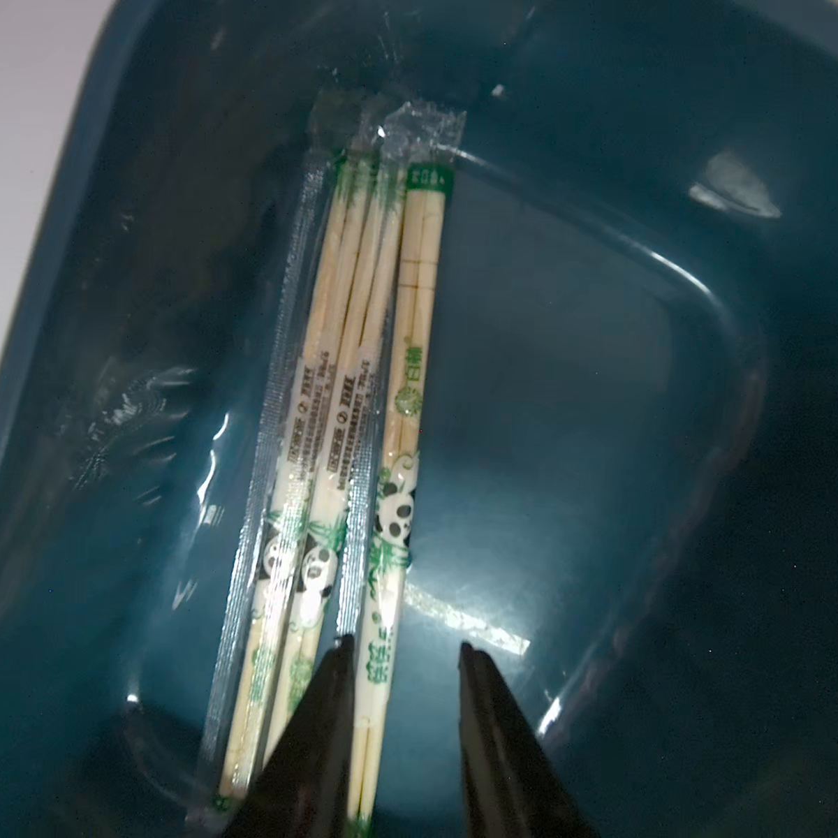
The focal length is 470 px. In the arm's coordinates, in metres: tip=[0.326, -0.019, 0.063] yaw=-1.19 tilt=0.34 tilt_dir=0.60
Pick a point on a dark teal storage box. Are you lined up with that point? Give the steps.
Dark teal storage box: pixel (746, 411)
Where the gripper would land: (412, 567)
Offset right in the image ≈ 0.092 m
Offset up in the image ≈ 0.045 m
Image right, in the arm's axes = (cos(yaw), sin(yaw)) = (cos(-1.19), sin(-1.19)) = (0.372, -0.928)
Image up, in the arm's axes = (-sin(yaw), cos(yaw)) = (0.928, 0.372)
Move = offset right × image right + offset up × image up = 0.092 × (0.372, -0.928) + 0.045 × (0.928, 0.372) = (0.076, -0.069) m
New position = tip + move = (0.326, -0.019) + (0.076, -0.069) = (0.402, -0.088) m
Distance to move = √(0.076² + (-0.069)²) = 0.103 m
Lined up (within 0.02 m)? 0.103 ≥ 0.02, so no
